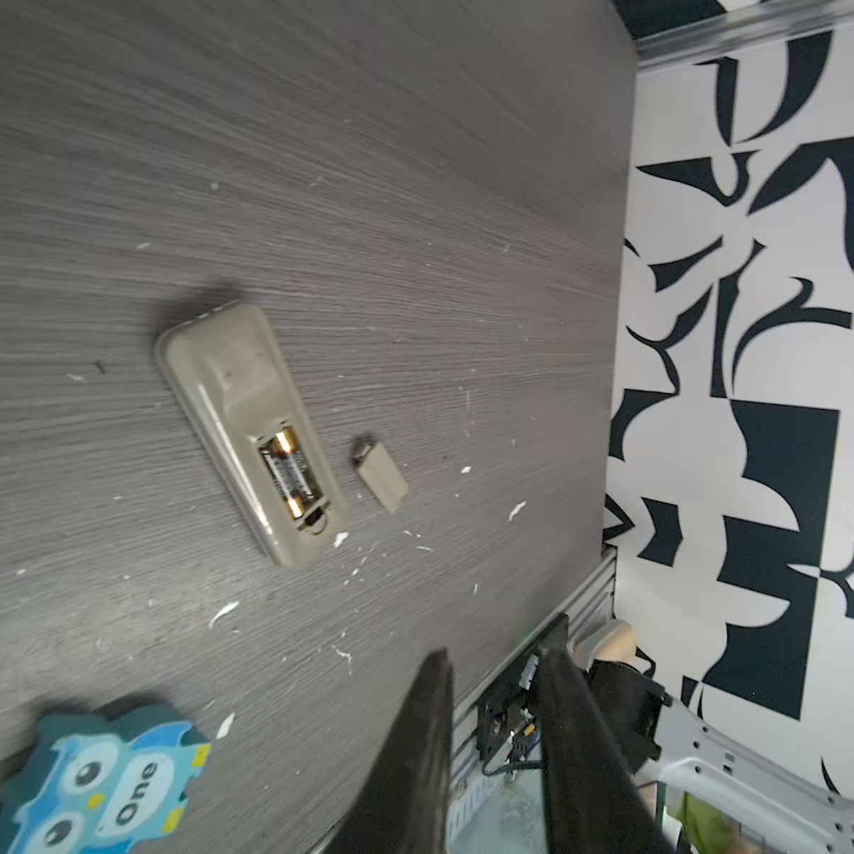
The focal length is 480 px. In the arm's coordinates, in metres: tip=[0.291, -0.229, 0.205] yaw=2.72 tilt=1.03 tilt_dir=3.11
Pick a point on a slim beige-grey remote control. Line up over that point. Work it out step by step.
Slim beige-grey remote control: pixel (252, 436)
Where the gripper would land: (93, 505)
Gap right in the image ≈ 0.057 m
Gap up in the image ≈ 0.020 m
Image right, in the arm's axes = (cos(yaw), sin(yaw)) = (cos(2.72), sin(2.72)) = (-0.912, 0.409)
Image up, in the arm's axes = (-sin(yaw), cos(yaw)) = (-0.409, -0.912)
Move = gap right × image right + gap up × image up = 0.057 × (-0.912, 0.409) + 0.020 × (-0.409, -0.912) = (-0.060, 0.005) m
Goal = tip + move = (0.291, -0.229) + (-0.060, 0.005) = (0.231, -0.224) m
Distance to move = √((-0.060)² + 0.005²) = 0.060 m
Already lined up (within 0.02 m)? 0.060 ≥ 0.02, so no
